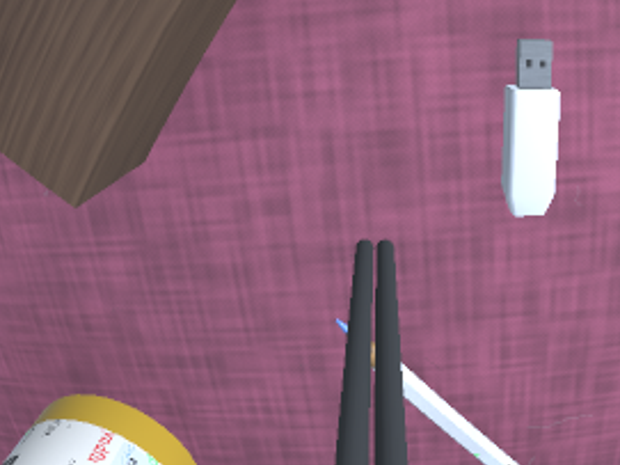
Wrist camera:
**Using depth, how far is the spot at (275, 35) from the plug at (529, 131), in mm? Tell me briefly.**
That's roughly 68 mm.

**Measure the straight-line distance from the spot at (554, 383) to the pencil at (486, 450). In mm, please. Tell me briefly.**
~30 mm

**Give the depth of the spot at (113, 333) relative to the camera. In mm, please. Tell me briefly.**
185 mm or so.

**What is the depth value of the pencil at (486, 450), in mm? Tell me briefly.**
Maybe 174 mm.

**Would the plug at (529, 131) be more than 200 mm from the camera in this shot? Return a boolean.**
false

